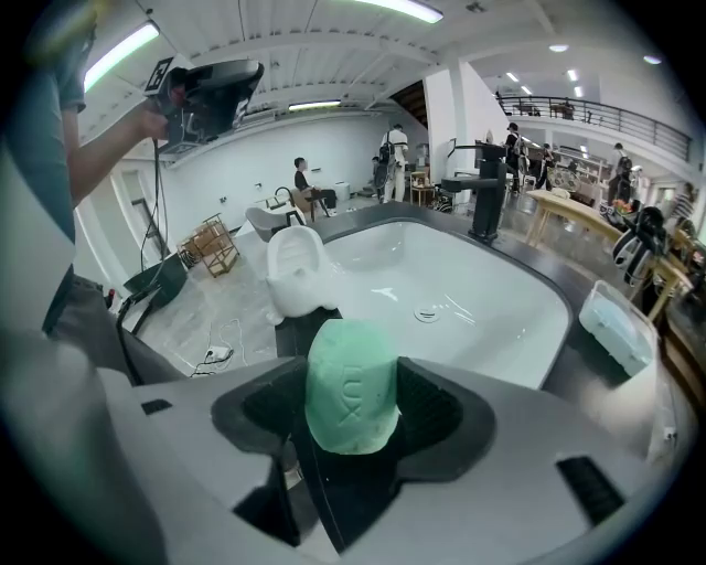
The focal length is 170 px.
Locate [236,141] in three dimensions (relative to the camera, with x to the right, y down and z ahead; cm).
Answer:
(-318.6, -370.7, 313.7)

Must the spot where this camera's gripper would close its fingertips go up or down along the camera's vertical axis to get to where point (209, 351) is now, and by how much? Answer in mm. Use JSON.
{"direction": "down", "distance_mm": 513}

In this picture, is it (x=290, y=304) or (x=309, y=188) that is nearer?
(x=290, y=304)

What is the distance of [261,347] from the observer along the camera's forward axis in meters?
1.03

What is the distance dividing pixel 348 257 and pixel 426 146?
200.97 inches

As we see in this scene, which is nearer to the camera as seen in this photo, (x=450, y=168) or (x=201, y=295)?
(x=201, y=295)

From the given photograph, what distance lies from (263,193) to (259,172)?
61.6cm

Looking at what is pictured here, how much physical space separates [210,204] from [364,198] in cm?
462.8

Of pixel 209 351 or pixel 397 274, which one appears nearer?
pixel 397 274

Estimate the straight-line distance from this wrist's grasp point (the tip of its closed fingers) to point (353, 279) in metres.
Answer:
0.32

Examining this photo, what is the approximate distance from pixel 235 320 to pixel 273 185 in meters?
4.45

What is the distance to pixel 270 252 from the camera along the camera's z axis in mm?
223

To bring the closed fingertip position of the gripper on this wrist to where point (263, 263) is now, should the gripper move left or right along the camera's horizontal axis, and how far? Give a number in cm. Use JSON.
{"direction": "left", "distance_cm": 98.8}

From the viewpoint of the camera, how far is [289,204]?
2644mm

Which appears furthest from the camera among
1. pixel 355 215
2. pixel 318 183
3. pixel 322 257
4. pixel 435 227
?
pixel 318 183

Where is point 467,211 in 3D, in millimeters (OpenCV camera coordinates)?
(2001, -1184, 2473)

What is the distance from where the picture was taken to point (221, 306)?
147.6 cm

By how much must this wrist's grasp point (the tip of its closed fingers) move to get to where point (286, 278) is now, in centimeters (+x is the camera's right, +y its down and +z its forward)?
(-6.9, -5.3, 7.1)

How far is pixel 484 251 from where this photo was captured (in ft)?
0.89

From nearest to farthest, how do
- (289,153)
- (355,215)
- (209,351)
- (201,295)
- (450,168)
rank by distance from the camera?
(355,215) → (209,351) → (201,295) → (450,168) → (289,153)

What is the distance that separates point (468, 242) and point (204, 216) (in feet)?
19.47

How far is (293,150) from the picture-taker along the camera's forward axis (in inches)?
153.36

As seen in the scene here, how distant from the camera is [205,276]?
214.9 cm

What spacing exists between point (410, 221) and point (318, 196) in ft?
10.41

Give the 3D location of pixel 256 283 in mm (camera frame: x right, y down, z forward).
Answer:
(-1121, 56, 1740)

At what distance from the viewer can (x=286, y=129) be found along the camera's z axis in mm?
3484

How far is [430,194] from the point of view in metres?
2.98
